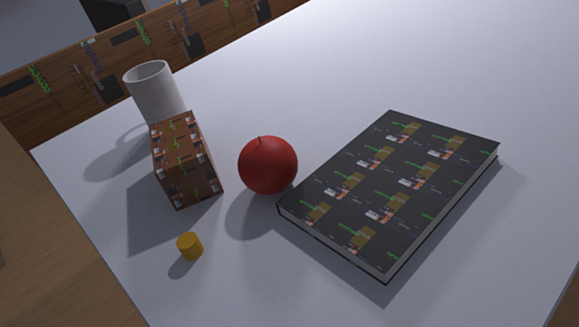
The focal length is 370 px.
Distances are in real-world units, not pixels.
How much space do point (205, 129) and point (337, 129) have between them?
0.235 meters

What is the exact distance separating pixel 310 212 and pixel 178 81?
1.805ft

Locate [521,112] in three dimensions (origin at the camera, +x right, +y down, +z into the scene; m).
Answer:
(0.314, -0.069, 0.505)

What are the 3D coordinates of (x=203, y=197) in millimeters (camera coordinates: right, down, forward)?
(-116, 45, 502)

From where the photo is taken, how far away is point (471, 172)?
0.414 metres

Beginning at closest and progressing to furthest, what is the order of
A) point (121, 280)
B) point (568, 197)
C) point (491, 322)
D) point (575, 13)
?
point (491, 322) < point (568, 197) < point (121, 280) < point (575, 13)

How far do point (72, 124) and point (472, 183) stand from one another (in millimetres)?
870

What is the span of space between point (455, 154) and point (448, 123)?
0.313ft

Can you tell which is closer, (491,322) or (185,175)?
(491,322)

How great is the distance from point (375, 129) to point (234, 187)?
209 mm

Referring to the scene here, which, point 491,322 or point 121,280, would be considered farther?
point 121,280

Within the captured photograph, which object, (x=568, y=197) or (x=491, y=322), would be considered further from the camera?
(x=568, y=197)

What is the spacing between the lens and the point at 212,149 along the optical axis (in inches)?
23.52

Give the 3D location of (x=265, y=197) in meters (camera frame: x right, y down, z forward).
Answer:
(-0.030, 0.045, 0.484)

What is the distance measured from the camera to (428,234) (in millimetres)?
388

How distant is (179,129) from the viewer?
0.530 meters

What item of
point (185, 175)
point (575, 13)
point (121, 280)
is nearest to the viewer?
point (121, 280)

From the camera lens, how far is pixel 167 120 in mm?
558

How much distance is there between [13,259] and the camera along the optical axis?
6.172 feet

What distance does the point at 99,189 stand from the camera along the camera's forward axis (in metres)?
0.579

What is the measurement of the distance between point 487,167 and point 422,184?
0.299 feet

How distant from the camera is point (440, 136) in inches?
18.59

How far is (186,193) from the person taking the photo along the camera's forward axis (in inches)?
19.25
